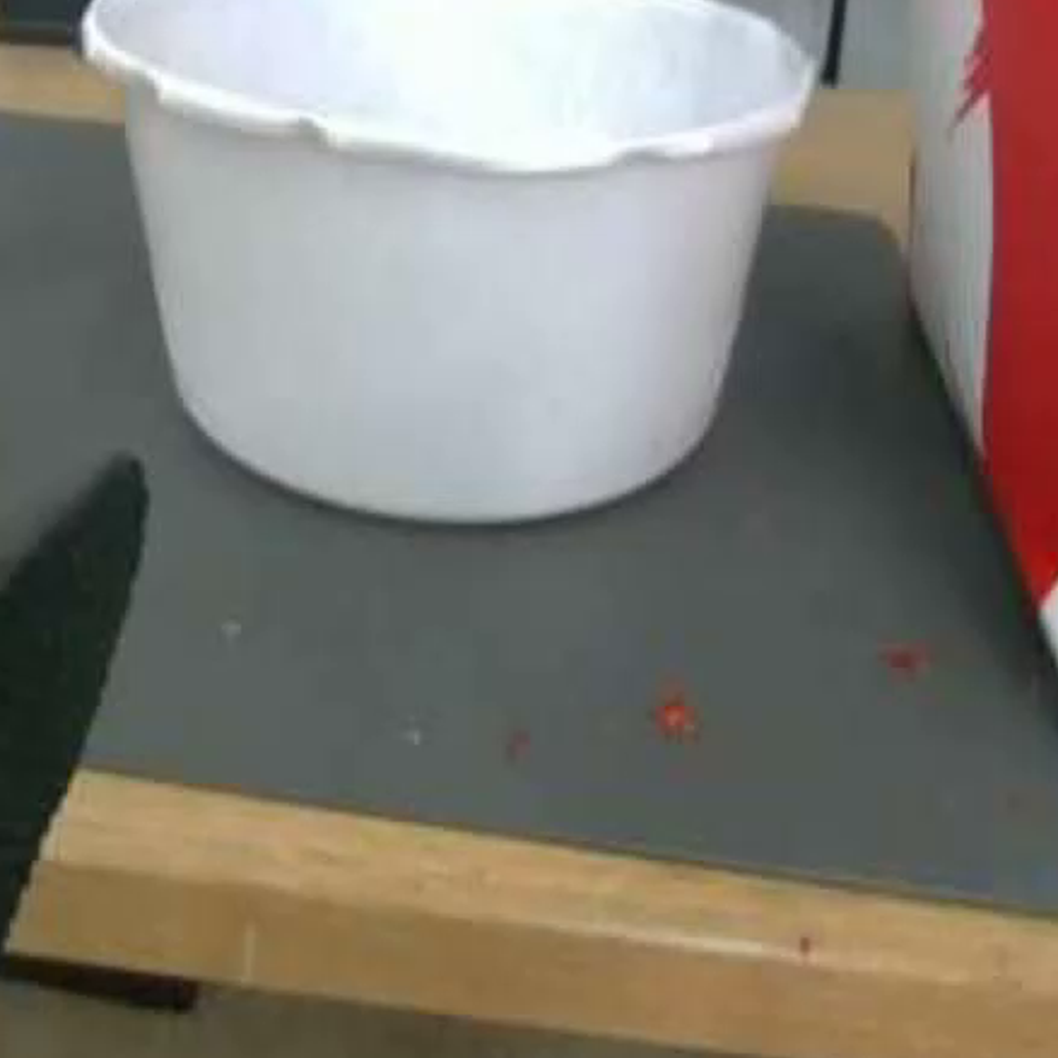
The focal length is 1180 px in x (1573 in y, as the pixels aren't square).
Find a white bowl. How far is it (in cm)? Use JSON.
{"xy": [454, 189], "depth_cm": 28.5}
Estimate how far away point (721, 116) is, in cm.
42.5
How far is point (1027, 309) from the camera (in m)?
0.30
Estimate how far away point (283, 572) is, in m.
0.32
